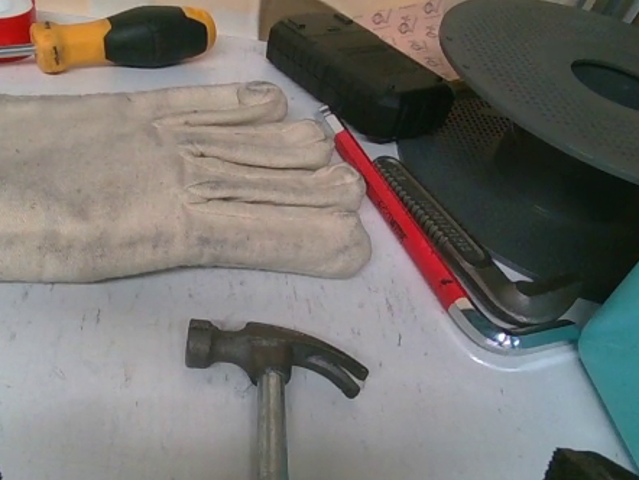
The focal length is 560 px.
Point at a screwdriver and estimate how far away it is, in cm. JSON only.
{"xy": [145, 35], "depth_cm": 32.3}
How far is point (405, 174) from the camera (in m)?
0.299
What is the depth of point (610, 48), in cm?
32.3
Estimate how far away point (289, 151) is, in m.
0.274
